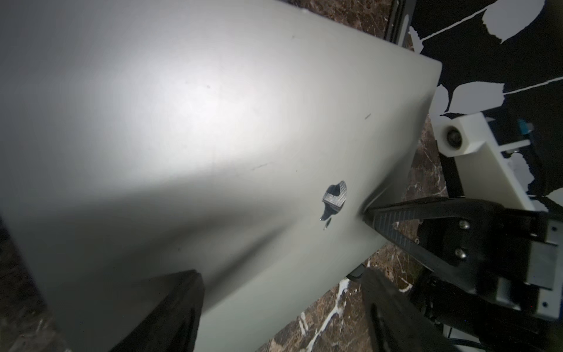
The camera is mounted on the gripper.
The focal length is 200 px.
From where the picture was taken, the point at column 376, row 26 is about 34.9 cm away.
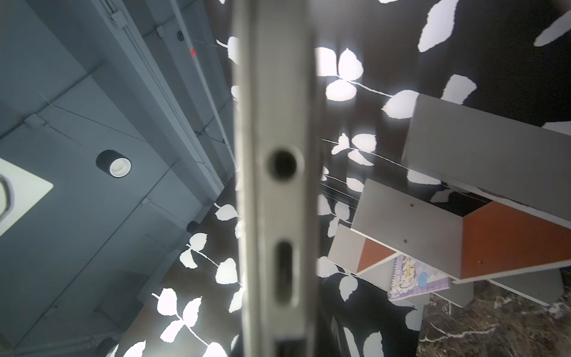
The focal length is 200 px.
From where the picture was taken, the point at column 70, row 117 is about 170.1 cm away.
